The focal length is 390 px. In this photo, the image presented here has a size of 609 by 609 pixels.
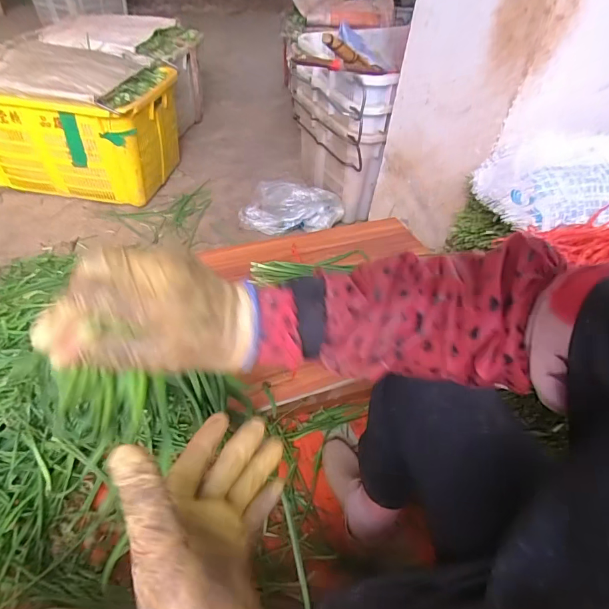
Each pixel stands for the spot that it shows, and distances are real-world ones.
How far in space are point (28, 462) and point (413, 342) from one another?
82.1 centimetres

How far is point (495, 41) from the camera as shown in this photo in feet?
2.761

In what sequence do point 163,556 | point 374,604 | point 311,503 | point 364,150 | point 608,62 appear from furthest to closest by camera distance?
point 364,150 > point 608,62 > point 311,503 > point 374,604 > point 163,556

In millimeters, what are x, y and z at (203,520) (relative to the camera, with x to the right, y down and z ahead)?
(-61, 130, 238)

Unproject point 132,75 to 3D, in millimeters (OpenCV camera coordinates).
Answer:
(-650, -863, 1489)

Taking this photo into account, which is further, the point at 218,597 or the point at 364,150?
the point at 364,150

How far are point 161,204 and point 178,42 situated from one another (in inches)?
40.89

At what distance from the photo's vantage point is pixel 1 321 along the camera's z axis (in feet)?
3.130

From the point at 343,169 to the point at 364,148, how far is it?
104 mm

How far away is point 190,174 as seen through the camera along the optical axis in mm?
1766

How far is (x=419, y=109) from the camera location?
110.3 centimetres

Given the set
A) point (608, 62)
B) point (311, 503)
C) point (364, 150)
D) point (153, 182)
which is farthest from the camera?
point (153, 182)

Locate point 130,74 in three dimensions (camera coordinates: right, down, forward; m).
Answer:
(-0.652, -0.858, 1.476)

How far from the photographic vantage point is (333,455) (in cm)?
79.7

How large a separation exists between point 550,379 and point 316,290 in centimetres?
17.9

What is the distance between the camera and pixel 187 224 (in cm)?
147.7

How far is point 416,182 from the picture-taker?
1131 mm

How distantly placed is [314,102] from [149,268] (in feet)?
4.688

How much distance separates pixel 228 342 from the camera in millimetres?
255

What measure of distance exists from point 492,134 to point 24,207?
61.78 inches

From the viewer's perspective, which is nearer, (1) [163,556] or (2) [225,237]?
(1) [163,556]

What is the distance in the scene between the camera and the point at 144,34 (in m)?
2.020

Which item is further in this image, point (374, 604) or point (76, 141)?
point (76, 141)
